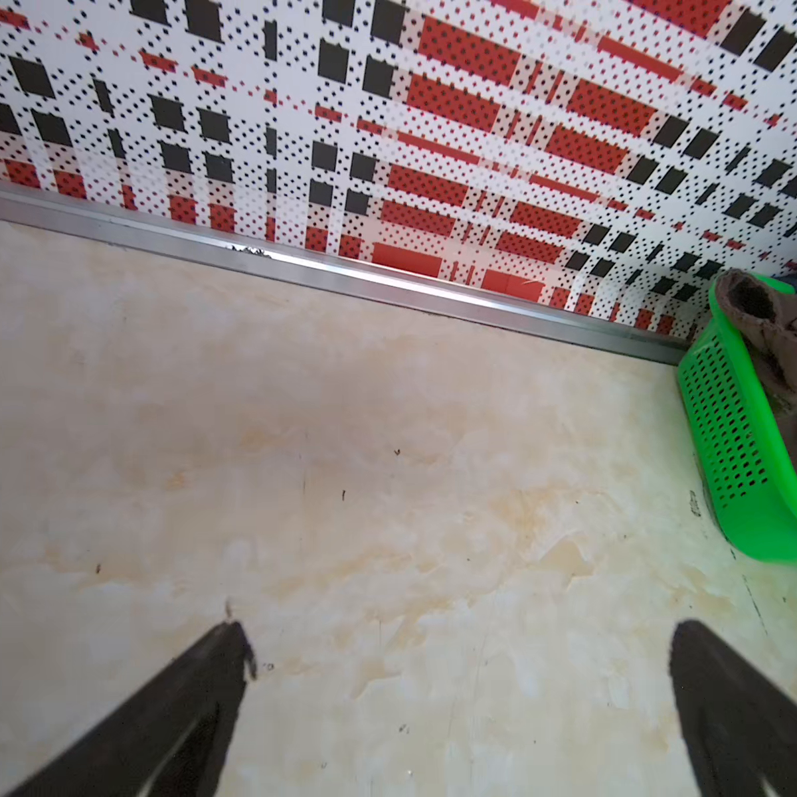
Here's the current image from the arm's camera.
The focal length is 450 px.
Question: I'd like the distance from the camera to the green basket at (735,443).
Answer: 364 millimetres

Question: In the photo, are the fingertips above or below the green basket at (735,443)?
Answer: below

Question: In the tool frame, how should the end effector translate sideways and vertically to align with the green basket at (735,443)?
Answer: 227 millimetres right, 110 millimetres down

